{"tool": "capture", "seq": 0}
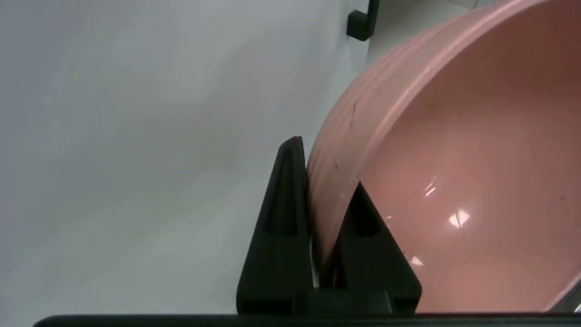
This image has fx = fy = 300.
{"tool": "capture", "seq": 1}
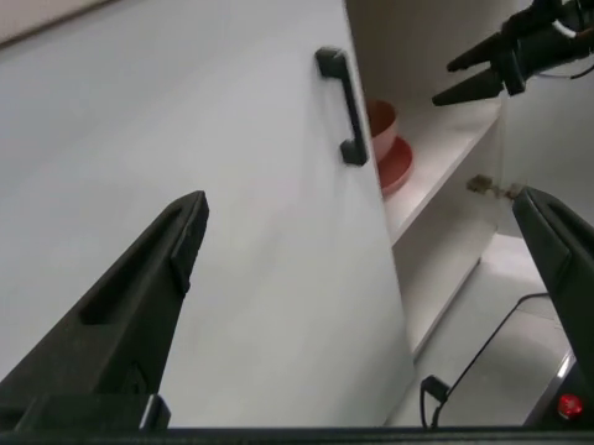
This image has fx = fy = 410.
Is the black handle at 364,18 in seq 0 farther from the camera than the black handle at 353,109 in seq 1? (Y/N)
N
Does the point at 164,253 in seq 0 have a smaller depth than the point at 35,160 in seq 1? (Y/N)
N
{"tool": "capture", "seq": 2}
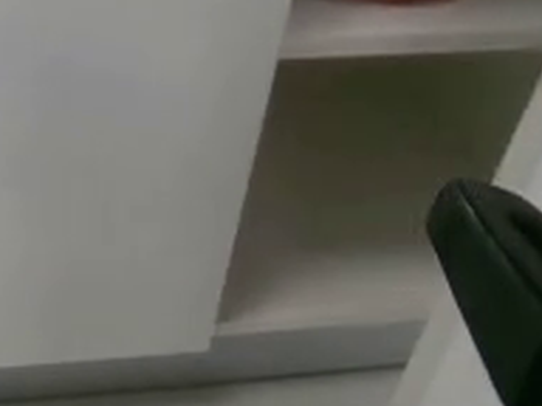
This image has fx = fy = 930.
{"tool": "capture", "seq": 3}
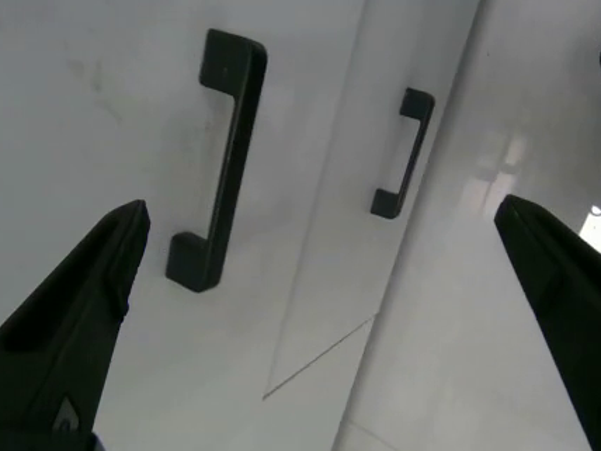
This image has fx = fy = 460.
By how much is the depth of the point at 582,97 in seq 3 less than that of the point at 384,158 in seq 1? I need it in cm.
12.5 centimetres
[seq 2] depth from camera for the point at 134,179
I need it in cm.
66.7 centimetres
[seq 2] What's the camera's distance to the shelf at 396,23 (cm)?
71.0 centimetres
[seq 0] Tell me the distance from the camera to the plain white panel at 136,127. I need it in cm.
14.4 centimetres
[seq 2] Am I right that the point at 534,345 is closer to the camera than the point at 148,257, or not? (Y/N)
Y
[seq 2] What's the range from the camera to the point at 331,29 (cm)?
69.1 centimetres
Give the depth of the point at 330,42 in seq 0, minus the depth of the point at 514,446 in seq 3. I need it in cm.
-29.0 centimetres
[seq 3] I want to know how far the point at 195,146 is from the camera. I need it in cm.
16.4 centimetres
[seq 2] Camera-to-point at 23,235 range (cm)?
66.1 centimetres
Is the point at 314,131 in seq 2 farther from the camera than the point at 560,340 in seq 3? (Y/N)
Y
